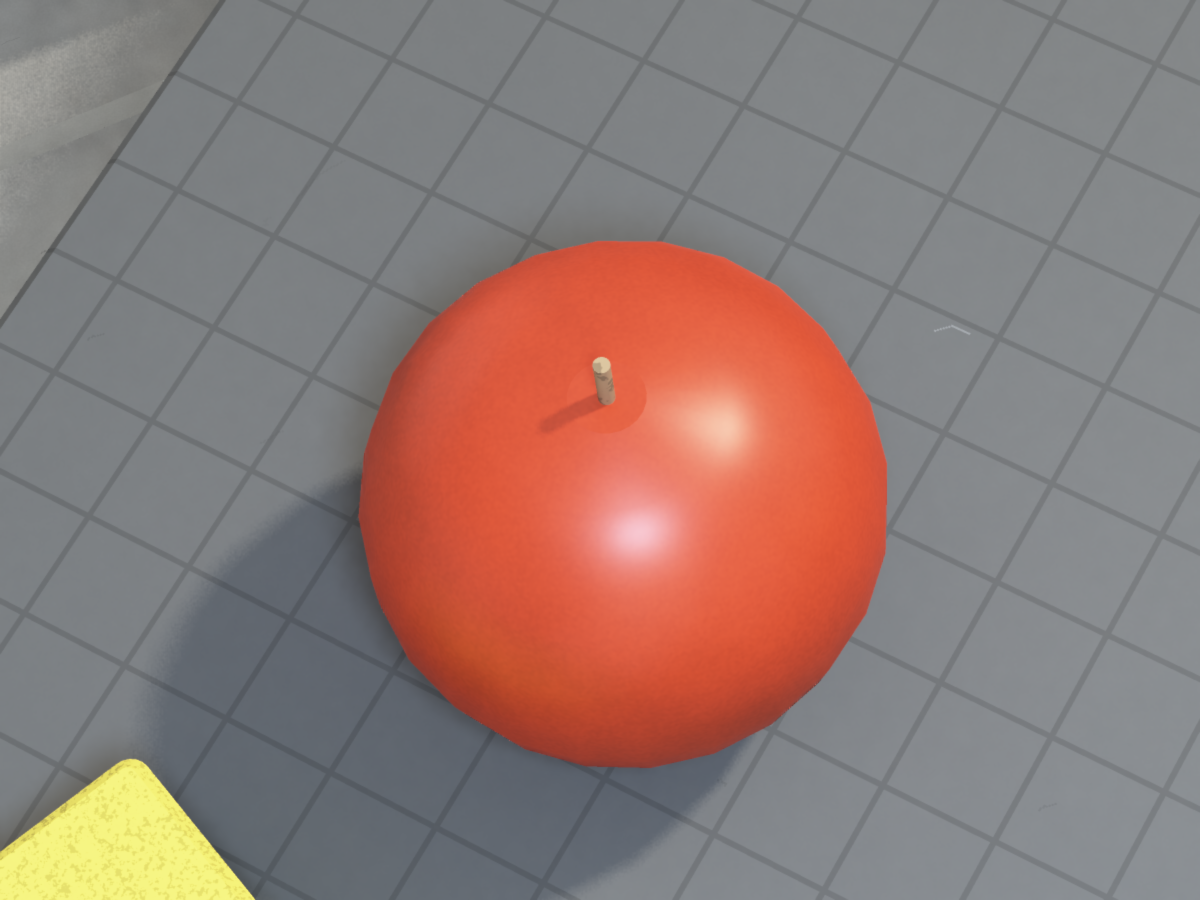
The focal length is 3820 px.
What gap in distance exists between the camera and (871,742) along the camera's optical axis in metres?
0.590

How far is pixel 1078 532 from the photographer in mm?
603

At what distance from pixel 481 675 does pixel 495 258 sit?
10.5 centimetres

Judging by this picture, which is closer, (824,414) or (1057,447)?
(824,414)

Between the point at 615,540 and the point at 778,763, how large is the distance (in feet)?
0.236

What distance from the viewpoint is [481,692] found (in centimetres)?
55.2

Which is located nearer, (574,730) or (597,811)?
(574,730)

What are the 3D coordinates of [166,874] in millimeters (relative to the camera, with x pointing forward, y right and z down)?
(552, -63, 61)

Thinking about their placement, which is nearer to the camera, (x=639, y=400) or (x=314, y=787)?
(x=639, y=400)

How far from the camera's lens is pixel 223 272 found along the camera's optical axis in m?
0.634

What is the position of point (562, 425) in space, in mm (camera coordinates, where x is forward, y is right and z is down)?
(537, -5, -3)

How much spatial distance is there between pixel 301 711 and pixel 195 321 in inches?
2.85

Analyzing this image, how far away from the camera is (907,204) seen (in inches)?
24.80

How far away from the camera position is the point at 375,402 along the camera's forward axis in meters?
0.622

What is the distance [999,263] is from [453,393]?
118 millimetres

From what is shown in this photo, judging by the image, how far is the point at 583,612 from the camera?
0.535 metres

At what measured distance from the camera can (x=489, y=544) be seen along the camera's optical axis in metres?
0.537

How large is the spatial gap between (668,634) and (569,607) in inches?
0.57

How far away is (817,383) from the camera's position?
55.0 cm

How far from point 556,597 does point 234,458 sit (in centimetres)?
10.1

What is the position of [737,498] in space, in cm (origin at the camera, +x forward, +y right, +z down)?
(53.6, 1.9, 0.7)
